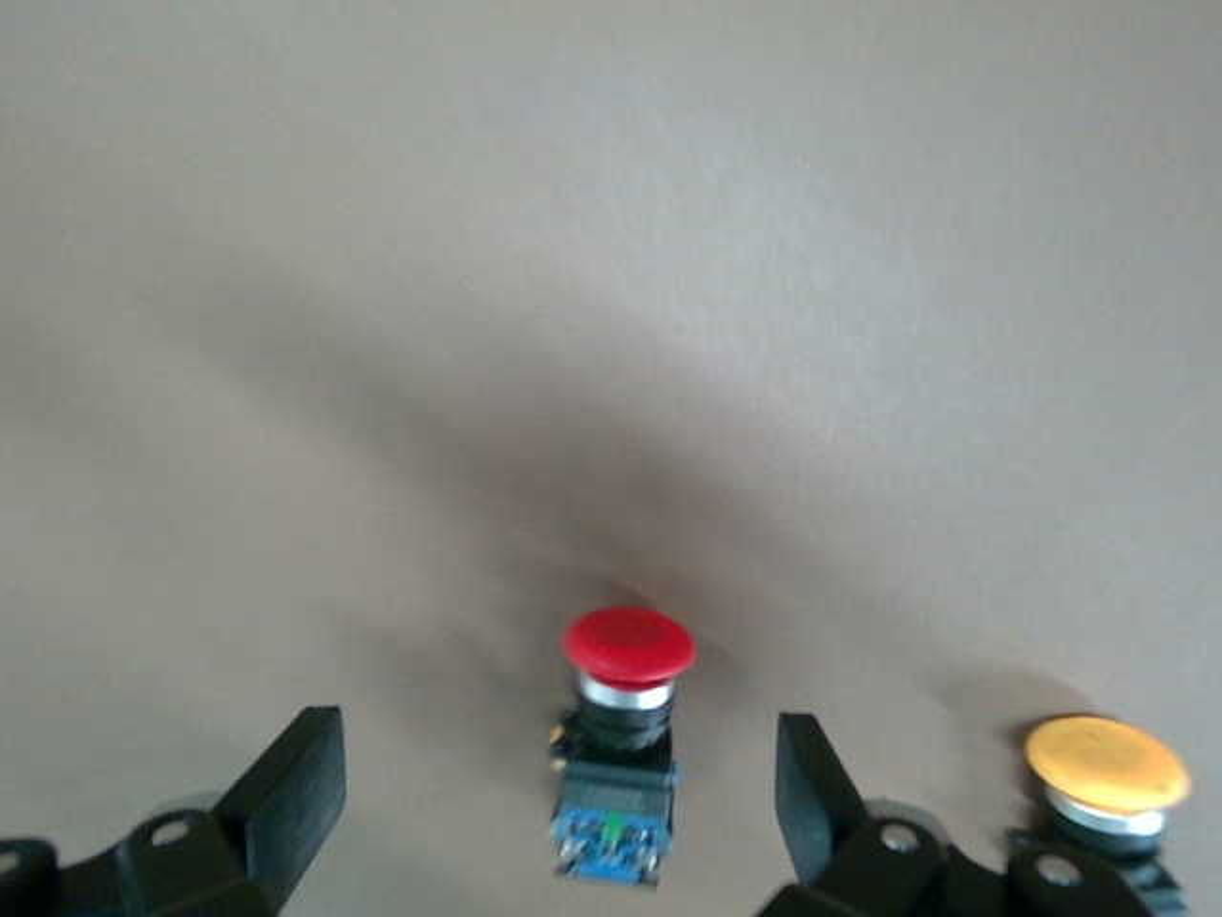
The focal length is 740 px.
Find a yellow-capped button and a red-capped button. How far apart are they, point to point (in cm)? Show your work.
Yellow-capped button: pixel (1110, 765), depth ~ 21.3 cm
Red-capped button: pixel (631, 648), depth ~ 21.8 cm
Offset across the image ~ 14.4 cm
Depth offset = 21.8 - 21.3 = 0.5 cm
Total distance = sqrt(offset across the image**2 + depth offset**2) = sqrt(14.4**2 + 0.5**2) = 14.4 cm
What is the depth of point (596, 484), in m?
0.23
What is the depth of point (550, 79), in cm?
21.4
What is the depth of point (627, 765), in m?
0.22
